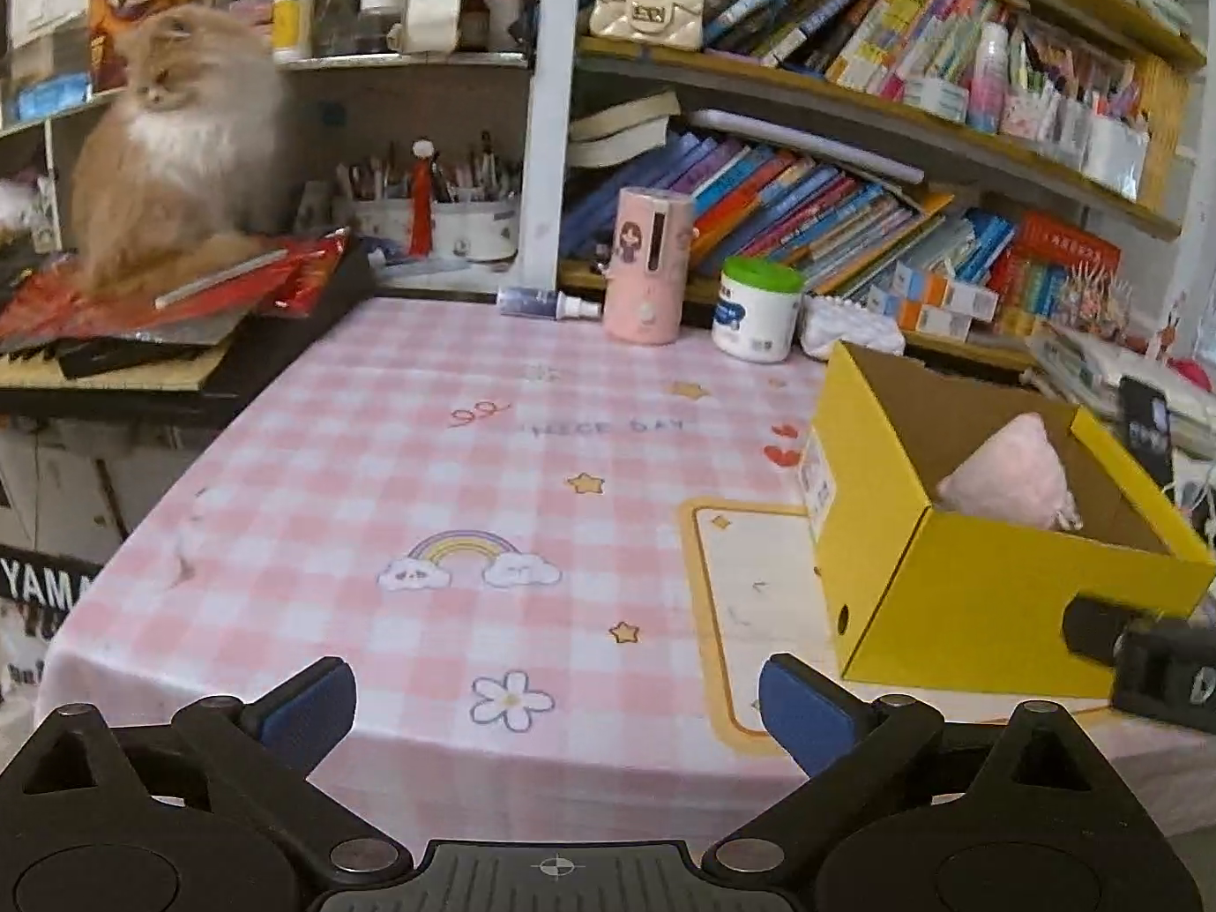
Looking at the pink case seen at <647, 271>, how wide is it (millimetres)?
My estimate is 81 millimetres.
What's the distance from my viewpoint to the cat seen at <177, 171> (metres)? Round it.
About 0.56 metres from the camera.
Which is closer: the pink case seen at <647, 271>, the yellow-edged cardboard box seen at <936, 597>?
The yellow-edged cardboard box is nearer the lens.
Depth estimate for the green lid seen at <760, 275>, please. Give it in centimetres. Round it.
About 65 centimetres from the camera.
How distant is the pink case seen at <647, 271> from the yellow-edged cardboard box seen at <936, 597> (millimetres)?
Estimated: 478 millimetres.
